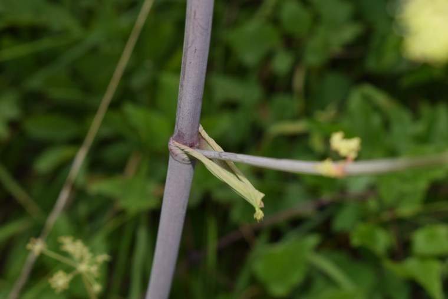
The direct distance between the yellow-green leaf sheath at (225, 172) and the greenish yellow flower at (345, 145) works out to 4.2cm.
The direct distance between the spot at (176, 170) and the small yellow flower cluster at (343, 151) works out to 6.0cm.
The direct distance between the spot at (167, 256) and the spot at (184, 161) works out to 4.8cm.
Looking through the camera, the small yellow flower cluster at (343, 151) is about 25.5cm away.
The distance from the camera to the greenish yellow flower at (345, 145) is 25.6cm.
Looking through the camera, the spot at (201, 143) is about 26.6cm away.
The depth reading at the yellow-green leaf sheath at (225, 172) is 25.5cm.
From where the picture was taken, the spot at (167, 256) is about 29.5cm away.
